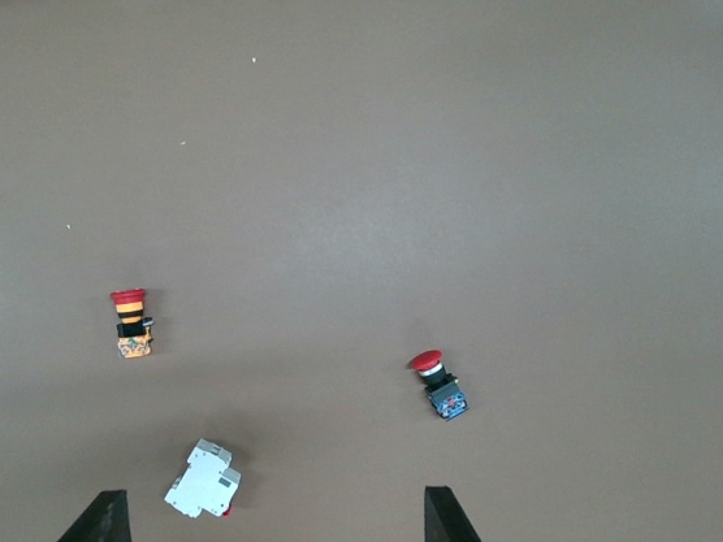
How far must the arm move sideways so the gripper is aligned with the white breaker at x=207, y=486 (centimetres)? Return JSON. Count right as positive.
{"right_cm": -10.3}
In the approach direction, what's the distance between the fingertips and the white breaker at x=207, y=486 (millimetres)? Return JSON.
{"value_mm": 393}
